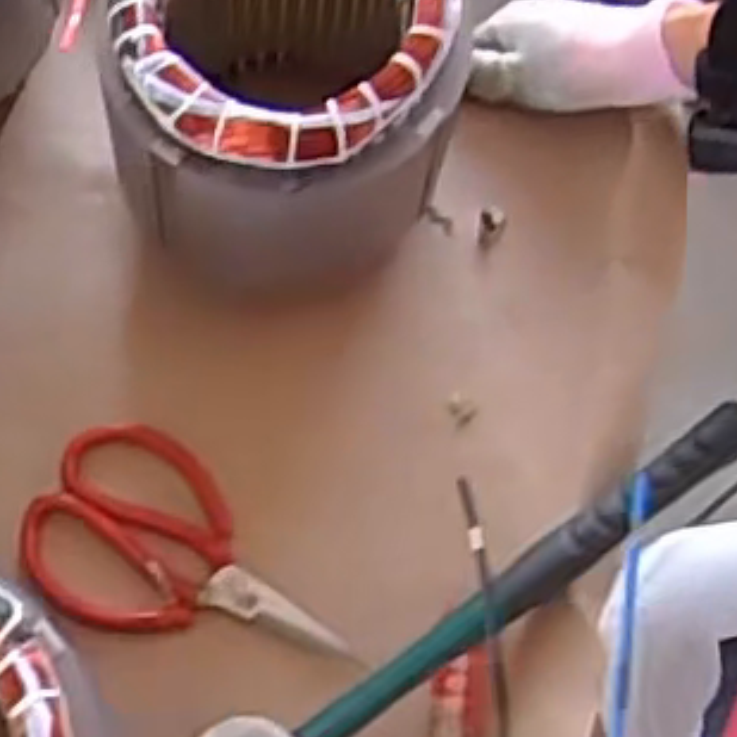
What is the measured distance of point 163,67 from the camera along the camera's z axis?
20.97 inches

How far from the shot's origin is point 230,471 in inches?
25.21

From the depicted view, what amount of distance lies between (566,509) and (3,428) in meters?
0.26

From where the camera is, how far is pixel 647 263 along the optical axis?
0.68 metres

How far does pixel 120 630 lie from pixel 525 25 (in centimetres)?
34.9

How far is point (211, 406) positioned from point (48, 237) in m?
0.13

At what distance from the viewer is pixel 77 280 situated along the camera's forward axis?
67.8cm

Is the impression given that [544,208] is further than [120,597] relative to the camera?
Yes

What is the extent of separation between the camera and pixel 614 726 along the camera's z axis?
1.991ft

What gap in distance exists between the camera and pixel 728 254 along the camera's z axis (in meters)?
1.49

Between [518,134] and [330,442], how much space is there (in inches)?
7.19

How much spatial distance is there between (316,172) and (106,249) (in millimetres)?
172

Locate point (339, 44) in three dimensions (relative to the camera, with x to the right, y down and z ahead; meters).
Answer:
(-0.013, -0.161, 0.690)

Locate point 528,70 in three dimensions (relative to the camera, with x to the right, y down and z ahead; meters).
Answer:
(0.079, -0.147, 0.696)

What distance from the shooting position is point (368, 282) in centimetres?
67.7

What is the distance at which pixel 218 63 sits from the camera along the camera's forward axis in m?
0.70

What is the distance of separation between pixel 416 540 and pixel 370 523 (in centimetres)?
2.1

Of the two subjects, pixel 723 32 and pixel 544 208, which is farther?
pixel 544 208

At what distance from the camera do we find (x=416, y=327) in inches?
26.31

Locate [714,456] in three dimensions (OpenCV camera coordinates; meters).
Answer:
(0.145, 0.036, 0.630)

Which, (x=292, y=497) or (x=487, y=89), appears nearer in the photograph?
(x=292, y=497)
